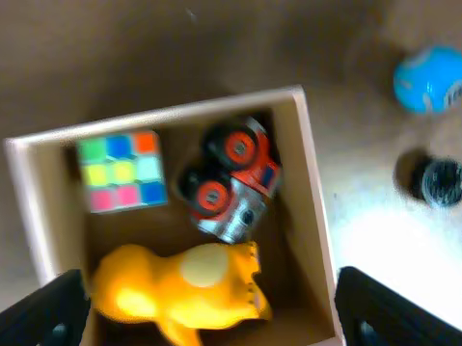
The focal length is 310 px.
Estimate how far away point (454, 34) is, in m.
0.332
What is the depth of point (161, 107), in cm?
29.6
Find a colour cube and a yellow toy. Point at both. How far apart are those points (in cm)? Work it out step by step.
Colour cube: pixel (121, 164), depth: about 23.7 cm
Yellow toy: pixel (191, 290), depth: about 23.3 cm
Difference in the image plane: about 10.8 cm
Depth difference = 23.7 - 23.3 = 0.4 cm
Distance = sqrt(difference in the image plane^2 + depth difference^2) = sqrt(10.8^2 + 0.4^2) = 10.8 cm
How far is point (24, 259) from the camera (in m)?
0.287
